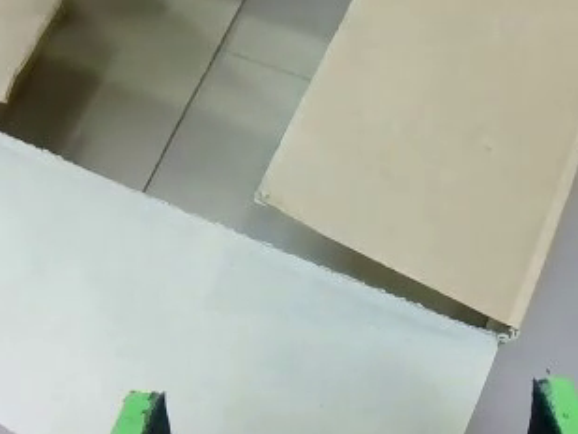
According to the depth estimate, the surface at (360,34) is 27.6 cm from the camera.
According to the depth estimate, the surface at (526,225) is 27.5 cm from the camera.
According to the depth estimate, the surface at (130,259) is 30.3 cm from the camera.
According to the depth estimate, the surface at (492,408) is 36.0 cm from the camera.
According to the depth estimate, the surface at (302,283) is 29.0 cm from the camera.
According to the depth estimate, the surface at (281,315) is 28.8 cm from the camera.
